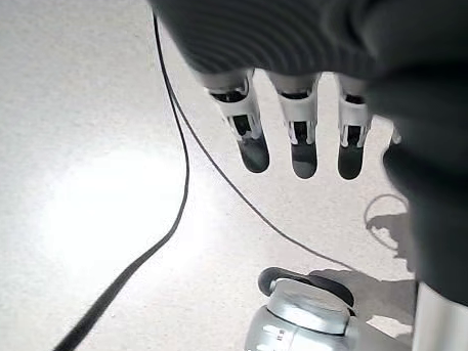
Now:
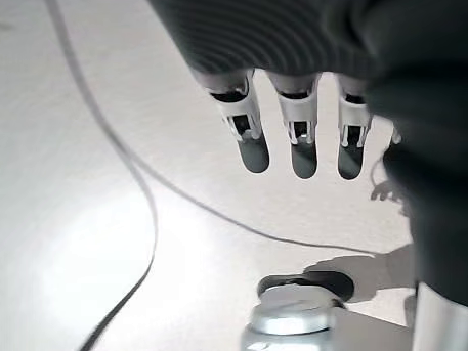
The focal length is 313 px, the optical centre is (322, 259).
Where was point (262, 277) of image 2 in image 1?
[268, 267]
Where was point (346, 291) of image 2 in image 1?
hidden
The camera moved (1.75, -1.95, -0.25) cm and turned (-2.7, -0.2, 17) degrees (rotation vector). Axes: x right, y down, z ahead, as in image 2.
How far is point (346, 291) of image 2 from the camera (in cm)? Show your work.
Same point in image 1: hidden, so can't triangulate
Estimated depth ≈ 65.3 cm
